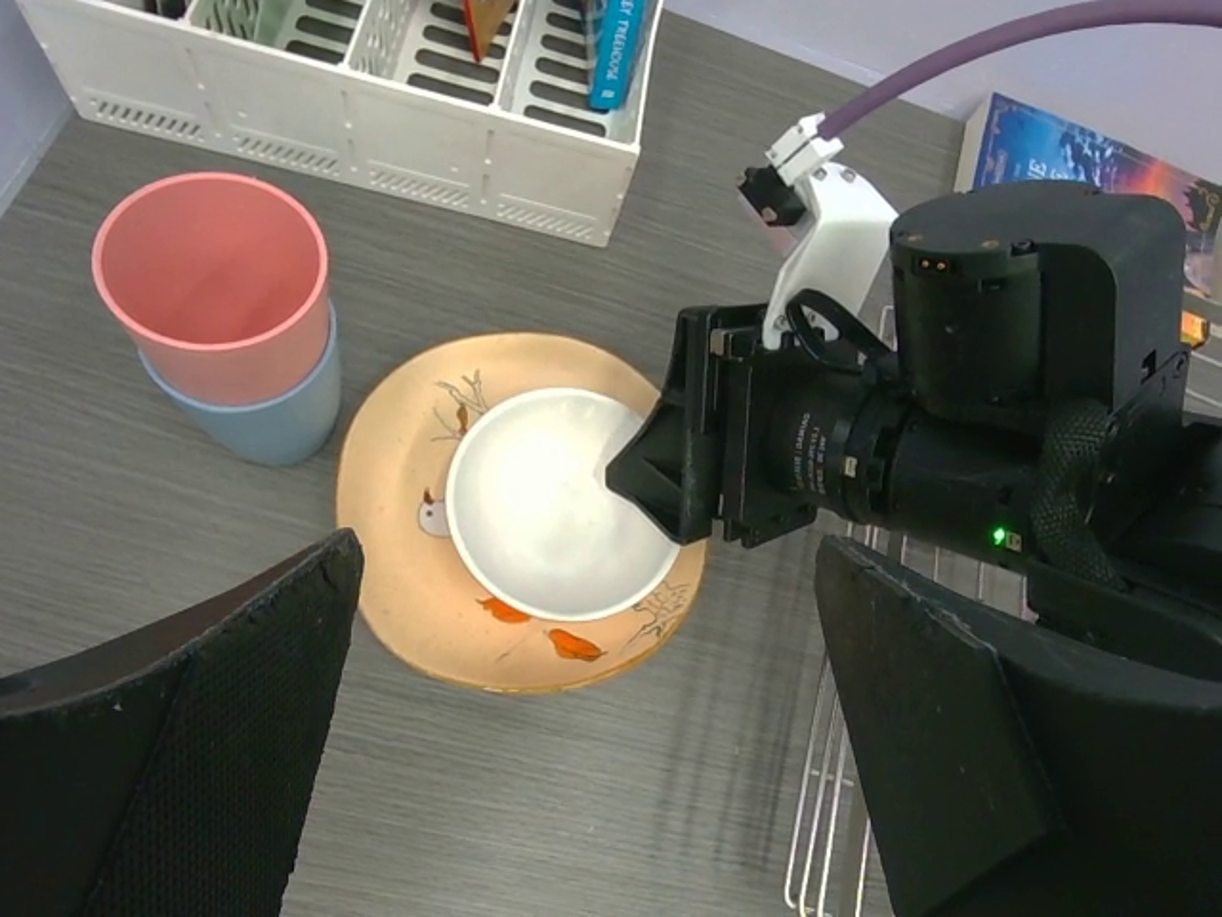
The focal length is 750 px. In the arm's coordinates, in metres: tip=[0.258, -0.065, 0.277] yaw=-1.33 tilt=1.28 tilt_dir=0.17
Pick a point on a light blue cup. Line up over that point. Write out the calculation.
Light blue cup: pixel (281, 430)
Going straight down, the gripper lands at: (489, 685)
Gap right in the picture ~ -0.104 m
Gap up in the picture ~ 0.106 m
Picture right, in the arm's axes = (cos(yaw), sin(yaw)) = (cos(-1.33), sin(-1.33)) = (0.238, -0.971)
Picture up, in the arm's axes = (-sin(yaw), cos(yaw)) = (0.971, 0.238)
Move = gap right * picture right + gap up * picture up = -0.104 * (0.238, -0.971) + 0.106 * (0.971, 0.238) = (0.078, 0.126) m
Goal = tip + move = (0.258, -0.065) + (0.078, 0.126) = (0.336, 0.061) m
Length of the move = sqrt(0.078**2 + 0.126**2) = 0.148 m
Lined up to begin with (within 0.02 m)? 0.148 >= 0.02, so no
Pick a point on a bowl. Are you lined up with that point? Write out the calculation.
Bowl: pixel (562, 549)
Going straight down, the gripper lands at: (489, 685)
Gap right in the picture ~ 0.033 m
Gap up in the picture ~ 0.069 m
Picture right, in the arm's axes = (cos(yaw), sin(yaw)) = (cos(-1.33), sin(-1.33)) = (0.238, -0.971)
Picture up, in the arm's axes = (-sin(yaw), cos(yaw)) = (0.971, 0.238)
Move = gap right * picture right + gap up * picture up = 0.033 * (0.238, -0.971) + 0.069 * (0.971, 0.238) = (0.075, -0.016) m
Goal = tip + move = (0.258, -0.065) + (0.075, -0.016) = (0.333, -0.081) m
Length of the move = sqrt(0.075**2 + (-0.016)**2) = 0.077 m
Lined up (within 0.02 m)? 0.077 >= 0.02, so no
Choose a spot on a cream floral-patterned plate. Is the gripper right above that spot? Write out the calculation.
Cream floral-patterned plate: pixel (426, 606)
Going straight down, the gripper lands at: (489, 685)
Gap right in the picture ~ -0.033 m
Gap up in the picture ~ 0.039 m
Picture right, in the arm's axes = (cos(yaw), sin(yaw)) = (cos(-1.33), sin(-1.33)) = (0.238, -0.971)
Picture up, in the arm's axes = (-sin(yaw), cos(yaw)) = (0.971, 0.238)
Move = gap right * picture right + gap up * picture up = -0.033 * (0.238, -0.971) + 0.039 * (0.971, 0.238) = (0.030, 0.041) m
Goal = tip + move = (0.258, -0.065) + (0.030, 0.041) = (0.288, -0.024) m
Length of the move = sqrt(0.030**2 + 0.041**2) = 0.051 m
Lined up (within 0.02 m)? 0.051 >= 0.02, so no
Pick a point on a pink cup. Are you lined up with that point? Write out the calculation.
Pink cup: pixel (210, 258)
Going straight down, the gripper lands at: (489, 685)
Gap right in the picture ~ -0.133 m
Gap up in the picture ~ 0.160 m
Picture right, in the arm's axes = (cos(yaw), sin(yaw)) = (cos(-1.33), sin(-1.33)) = (0.238, -0.971)
Picture up, in the arm's axes = (-sin(yaw), cos(yaw)) = (0.971, 0.238)
Move = gap right * picture right + gap up * picture up = -0.133 * (0.238, -0.971) + 0.160 * (0.971, 0.238) = (0.124, 0.167) m
Goal = tip + move = (0.258, -0.065) + (0.124, 0.167) = (0.382, 0.102) m
Length of the move = sqrt(0.124**2 + 0.167**2) = 0.208 m
Lined up (within 0.02 m)? 0.208 >= 0.02, so no
